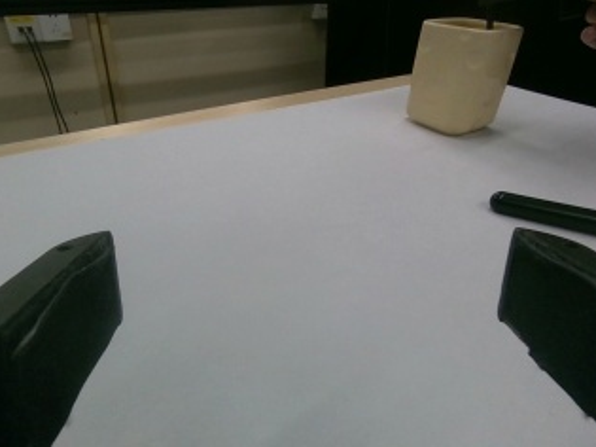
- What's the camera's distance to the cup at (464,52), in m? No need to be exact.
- 0.40 m.
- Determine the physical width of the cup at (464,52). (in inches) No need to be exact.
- 4 in.
